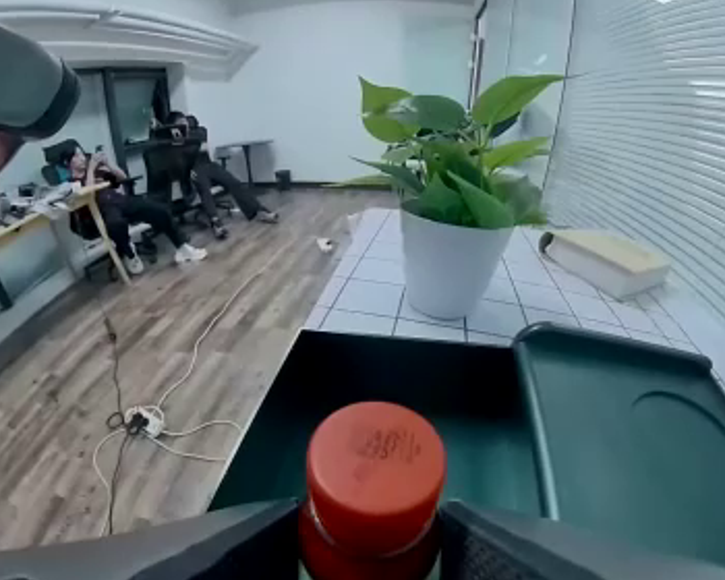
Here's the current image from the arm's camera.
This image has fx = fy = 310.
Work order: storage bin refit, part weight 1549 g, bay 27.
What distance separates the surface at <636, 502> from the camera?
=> About 7.8cm from the camera.
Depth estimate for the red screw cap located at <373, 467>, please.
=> 6.9cm from the camera.
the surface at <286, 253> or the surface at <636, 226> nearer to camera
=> That's the surface at <636, 226>.
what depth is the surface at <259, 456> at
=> Estimated at 13.2cm.
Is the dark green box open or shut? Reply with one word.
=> Open
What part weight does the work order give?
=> The work order gives a part weight of 1549 g.
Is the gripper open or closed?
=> Closed around an object
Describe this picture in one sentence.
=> A gripper holds a red-capped container near a dark green box, with a potted plant on a white gridded surface and people sitting in an office behind.
